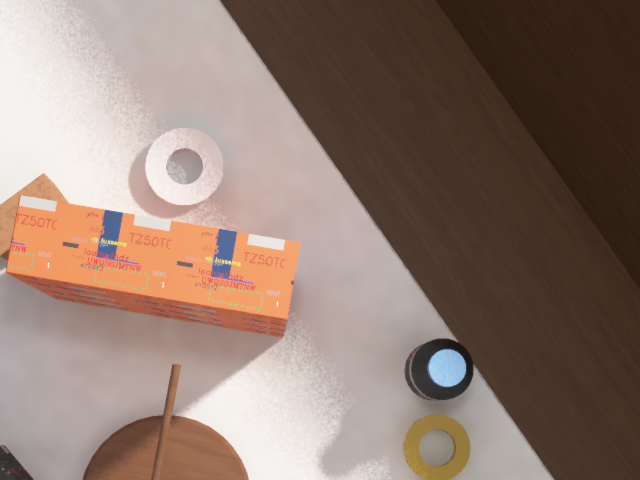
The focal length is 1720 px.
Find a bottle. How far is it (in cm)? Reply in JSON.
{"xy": [439, 369], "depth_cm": 138.2}
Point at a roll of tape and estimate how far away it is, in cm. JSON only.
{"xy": [457, 455], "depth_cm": 147.4}
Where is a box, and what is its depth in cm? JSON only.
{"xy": [153, 266], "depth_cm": 121.1}
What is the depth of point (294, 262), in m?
1.214
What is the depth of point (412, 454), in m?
1.473
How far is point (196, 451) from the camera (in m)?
1.473
